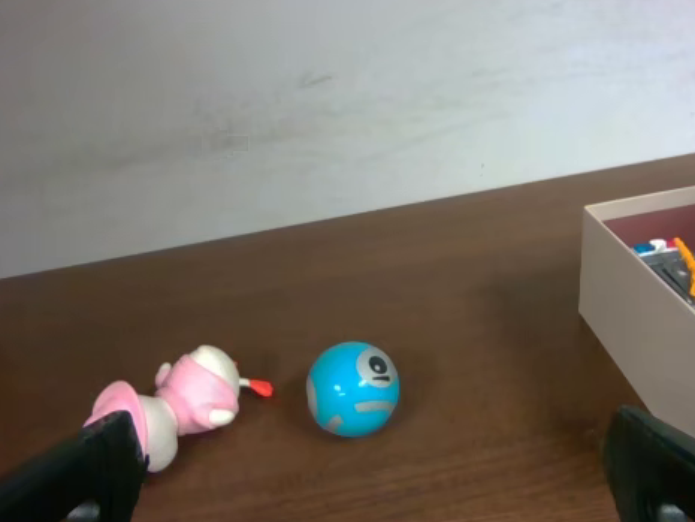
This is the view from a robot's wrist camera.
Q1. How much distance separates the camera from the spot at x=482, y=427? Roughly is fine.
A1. 30 cm.

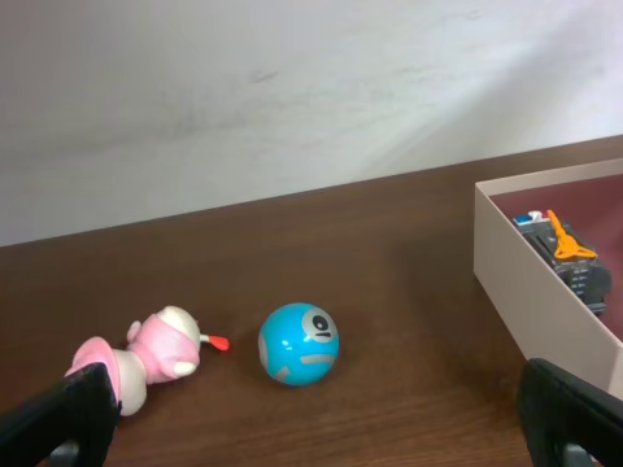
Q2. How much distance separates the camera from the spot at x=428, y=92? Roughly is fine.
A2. 57 cm.

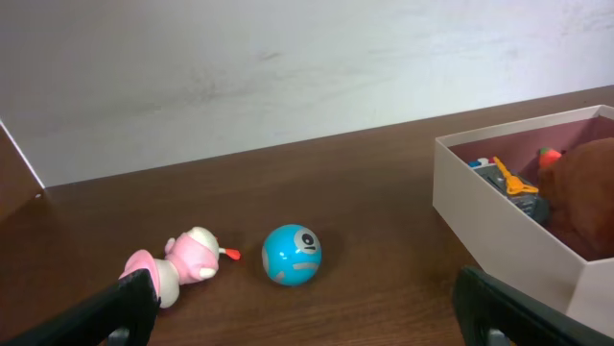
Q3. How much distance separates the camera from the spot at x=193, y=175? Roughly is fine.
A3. 58 cm.

